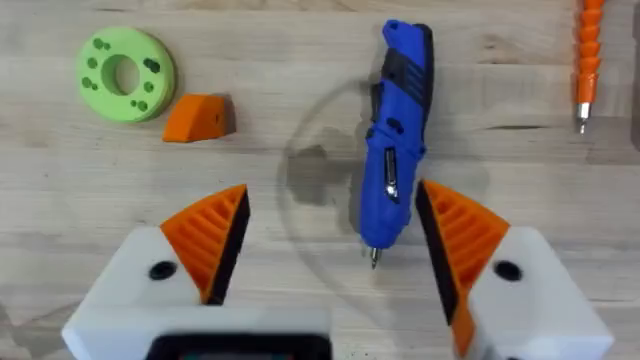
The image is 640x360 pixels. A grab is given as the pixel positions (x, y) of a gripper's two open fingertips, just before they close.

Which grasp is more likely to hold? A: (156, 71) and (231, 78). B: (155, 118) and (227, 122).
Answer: B

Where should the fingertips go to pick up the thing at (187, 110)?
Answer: [[189, 149], [195, 90]]

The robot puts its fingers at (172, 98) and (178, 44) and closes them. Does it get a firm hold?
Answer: No

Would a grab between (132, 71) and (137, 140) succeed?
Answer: Yes

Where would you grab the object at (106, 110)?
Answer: [[131, 73], [136, 19]]

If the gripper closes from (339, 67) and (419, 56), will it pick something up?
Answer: No

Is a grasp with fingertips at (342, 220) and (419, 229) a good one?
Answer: No

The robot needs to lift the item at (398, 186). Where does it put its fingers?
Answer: [[353, 135], [435, 142]]

